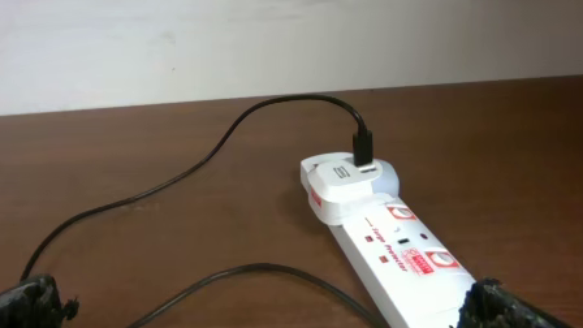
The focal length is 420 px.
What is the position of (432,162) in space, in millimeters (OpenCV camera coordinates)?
(151, -3, 465)

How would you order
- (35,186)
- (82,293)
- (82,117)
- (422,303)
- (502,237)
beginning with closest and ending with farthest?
(422,303) → (82,293) → (502,237) → (35,186) → (82,117)

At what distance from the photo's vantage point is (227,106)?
59.9cm

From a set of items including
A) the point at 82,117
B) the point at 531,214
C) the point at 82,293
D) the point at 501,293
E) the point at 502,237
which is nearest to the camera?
the point at 501,293

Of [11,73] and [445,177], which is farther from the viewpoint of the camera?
[11,73]

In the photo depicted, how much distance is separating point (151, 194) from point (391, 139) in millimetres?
279

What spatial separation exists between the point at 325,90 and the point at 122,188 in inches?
13.04

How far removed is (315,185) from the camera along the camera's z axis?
34.4 cm

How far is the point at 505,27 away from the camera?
611mm

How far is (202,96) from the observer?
61.3 cm

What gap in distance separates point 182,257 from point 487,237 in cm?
25.4

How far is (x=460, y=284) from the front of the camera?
0.291m

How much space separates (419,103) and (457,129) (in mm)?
81

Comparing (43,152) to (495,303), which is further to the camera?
(43,152)

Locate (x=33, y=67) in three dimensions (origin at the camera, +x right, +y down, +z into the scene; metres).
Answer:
(-0.359, -0.135, 0.557)

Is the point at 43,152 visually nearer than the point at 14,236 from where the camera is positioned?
No

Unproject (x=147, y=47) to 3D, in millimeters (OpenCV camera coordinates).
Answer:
(-198, -161, 564)

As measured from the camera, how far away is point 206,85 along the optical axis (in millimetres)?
604

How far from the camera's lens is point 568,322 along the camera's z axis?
294 mm

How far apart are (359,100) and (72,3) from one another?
408 millimetres

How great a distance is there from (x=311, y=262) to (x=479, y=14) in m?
0.456

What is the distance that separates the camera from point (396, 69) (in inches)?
24.73

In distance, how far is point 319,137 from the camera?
51.8 cm
